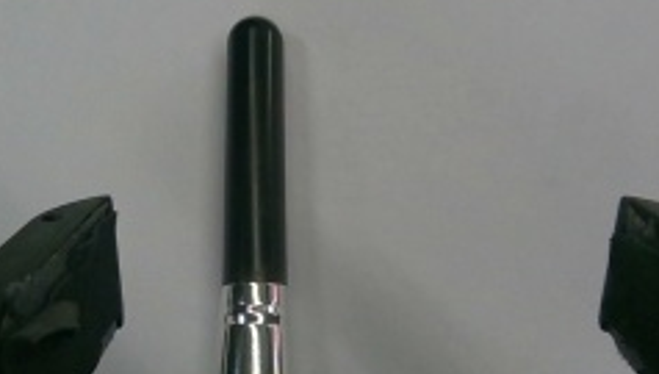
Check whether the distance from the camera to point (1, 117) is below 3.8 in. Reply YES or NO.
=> NO
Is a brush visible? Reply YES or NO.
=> YES
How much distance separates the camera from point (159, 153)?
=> 6.9 in
